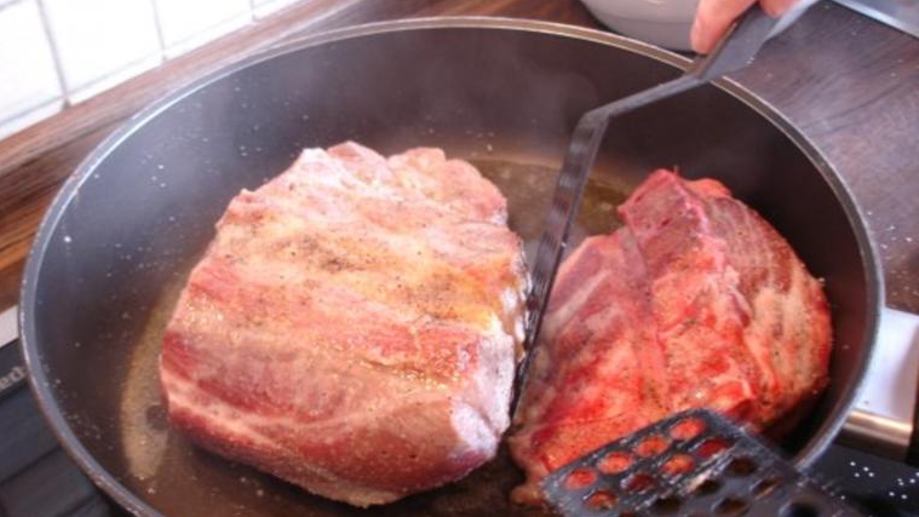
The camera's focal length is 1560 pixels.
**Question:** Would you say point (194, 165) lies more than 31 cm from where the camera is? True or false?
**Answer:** True.

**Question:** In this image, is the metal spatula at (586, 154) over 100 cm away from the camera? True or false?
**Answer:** False.

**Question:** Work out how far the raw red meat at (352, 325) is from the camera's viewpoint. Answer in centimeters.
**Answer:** Around 55.3 cm.

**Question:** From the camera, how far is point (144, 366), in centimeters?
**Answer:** Around 62.2 cm.

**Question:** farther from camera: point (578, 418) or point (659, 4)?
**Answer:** Point (659, 4).

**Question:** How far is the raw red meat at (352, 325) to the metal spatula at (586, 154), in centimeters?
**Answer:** Around 10.9 cm.

